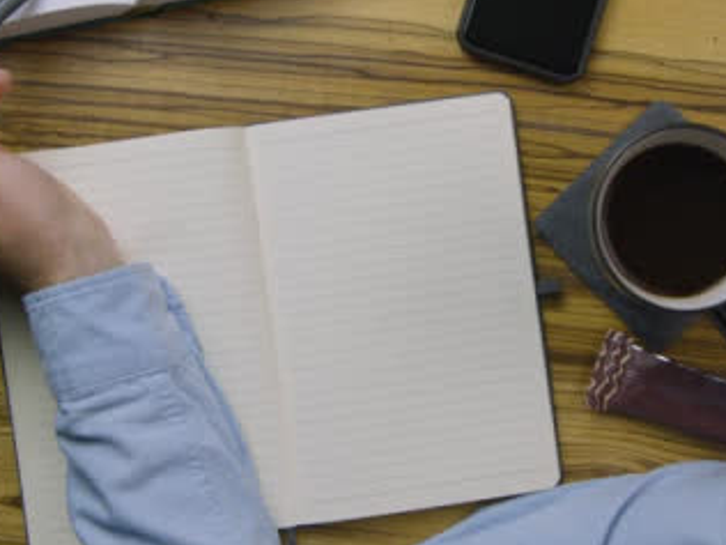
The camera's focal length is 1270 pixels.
> Estimate the distance from the camera to the black coffee. [mm] Leave out the unit.
622
> Estimate the distance from the camera to the shirt cuff. [mm] Leave out the unit.
646
> Estimate the distance from the camera to the open notebook at x=329, y=306. [mm] Leave out the unit.
678
> Estimate the distance from the camera to the black coaster. [mm] Leave out the unit.
685
